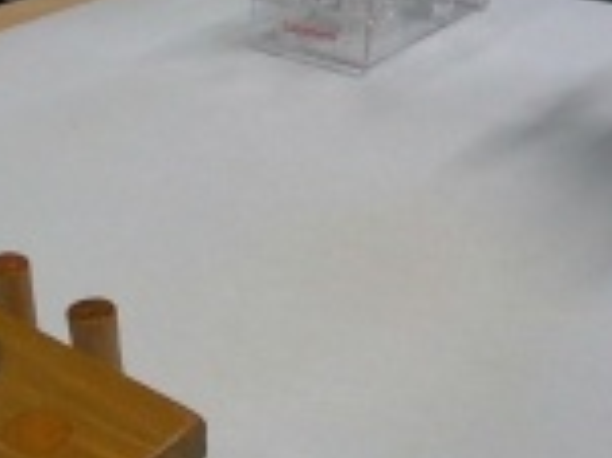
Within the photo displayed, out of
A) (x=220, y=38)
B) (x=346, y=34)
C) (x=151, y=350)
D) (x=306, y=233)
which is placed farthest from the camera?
(x=220, y=38)

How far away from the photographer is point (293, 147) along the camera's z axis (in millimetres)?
415

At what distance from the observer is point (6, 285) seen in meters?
0.19

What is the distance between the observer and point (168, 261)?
1.079ft

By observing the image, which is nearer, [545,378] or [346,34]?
[545,378]

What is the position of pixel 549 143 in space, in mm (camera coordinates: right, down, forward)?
(114, -40, 424)

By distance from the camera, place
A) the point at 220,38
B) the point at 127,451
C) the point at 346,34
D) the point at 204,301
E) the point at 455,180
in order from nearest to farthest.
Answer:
the point at 127,451 → the point at 204,301 → the point at 455,180 → the point at 346,34 → the point at 220,38

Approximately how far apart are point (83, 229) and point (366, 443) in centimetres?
15.8

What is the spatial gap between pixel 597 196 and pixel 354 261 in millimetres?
119

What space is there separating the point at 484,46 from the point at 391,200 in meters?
0.20

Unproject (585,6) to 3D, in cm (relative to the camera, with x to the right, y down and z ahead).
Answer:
(18.8, -15.0, 61.3)

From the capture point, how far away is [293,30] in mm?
512

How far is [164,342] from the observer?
11.32 inches

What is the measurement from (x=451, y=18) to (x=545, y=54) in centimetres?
7.7

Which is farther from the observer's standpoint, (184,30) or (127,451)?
(184,30)

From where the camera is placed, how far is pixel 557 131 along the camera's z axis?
43.6cm

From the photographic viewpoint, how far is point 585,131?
0.44 m

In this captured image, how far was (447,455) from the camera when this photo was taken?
247 mm

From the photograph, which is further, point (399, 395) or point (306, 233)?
point (306, 233)

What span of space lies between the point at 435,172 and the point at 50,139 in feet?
0.60

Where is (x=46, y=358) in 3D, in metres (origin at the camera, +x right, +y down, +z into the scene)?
(-0.044, 0.022, 0.147)

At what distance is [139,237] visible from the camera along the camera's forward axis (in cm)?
34.4

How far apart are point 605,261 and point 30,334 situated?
0.797 ft
